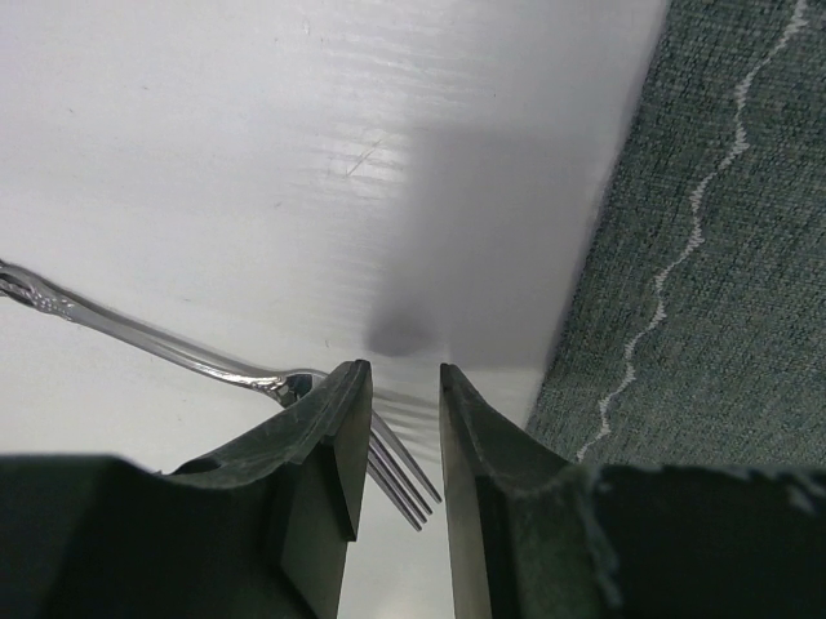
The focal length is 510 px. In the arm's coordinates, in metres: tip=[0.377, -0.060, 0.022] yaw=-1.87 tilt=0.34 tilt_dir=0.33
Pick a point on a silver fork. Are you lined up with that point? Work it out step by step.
Silver fork: at (288, 386)
Spot straight below the gripper: (408, 353)
Error right in the image ~ -0.043 m
Error up in the image ~ -0.021 m
Image right, in the arm's axes = (cos(yaw), sin(yaw)) = (cos(-1.87), sin(-1.87)) = (-0.295, -0.956)
Image up, in the arm's axes = (-sin(yaw), cos(yaw)) = (0.956, -0.295)
Move = error right * image right + error up * image up = -0.043 * (-0.295, -0.956) + (-0.021) * (0.956, -0.295) = (-0.007, 0.047) m
New position = tip + move = (0.377, -0.060) + (-0.007, 0.047) = (0.370, -0.013) m
Distance to move = sqrt((-0.007)**2 + 0.047**2) = 0.048 m
Lined up (within 0.02 m)? 0.048 >= 0.02, so no
